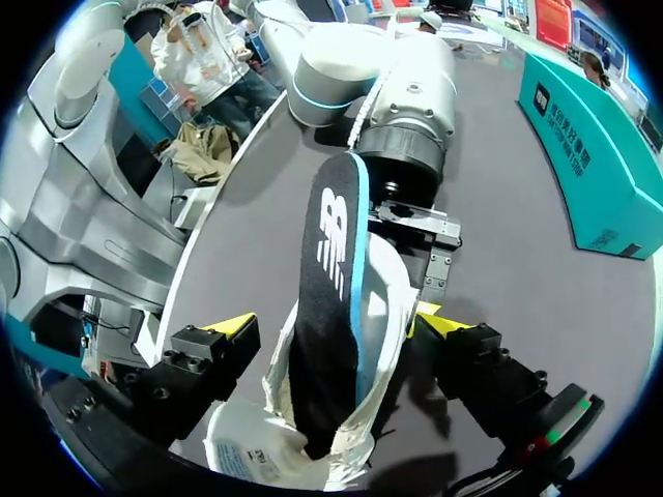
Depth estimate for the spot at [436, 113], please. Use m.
About 0.171 m from the camera.

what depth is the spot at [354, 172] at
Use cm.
Its depth is about 10.7 cm.

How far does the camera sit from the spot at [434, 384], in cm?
16.5 cm from the camera.

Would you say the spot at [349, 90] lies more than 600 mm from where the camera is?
no

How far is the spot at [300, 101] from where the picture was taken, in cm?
Approximately 27.1 cm.

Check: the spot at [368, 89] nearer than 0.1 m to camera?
no

